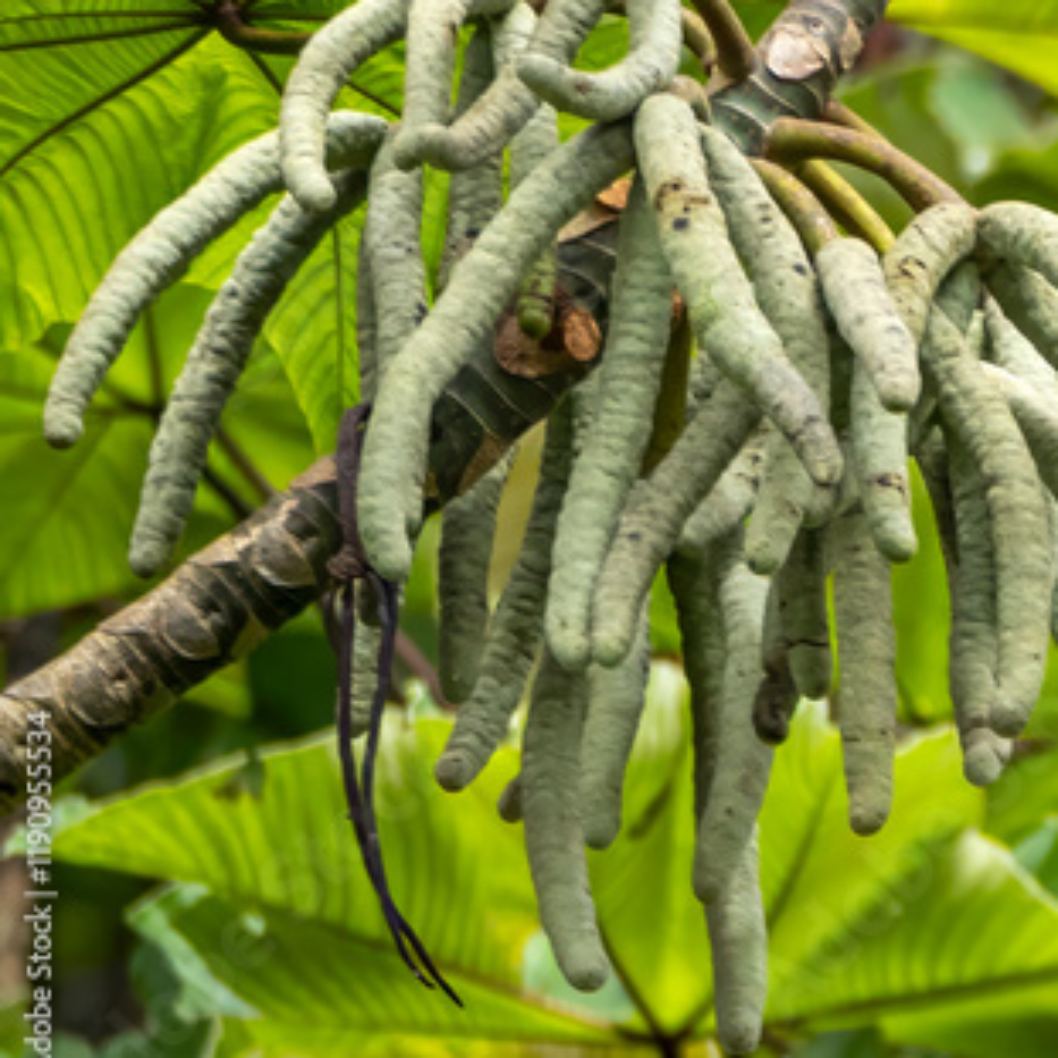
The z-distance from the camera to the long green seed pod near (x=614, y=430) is 1.095 meters.
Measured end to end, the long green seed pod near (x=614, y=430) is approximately 0.166 meters.
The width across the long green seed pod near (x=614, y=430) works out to 0.019 meters.
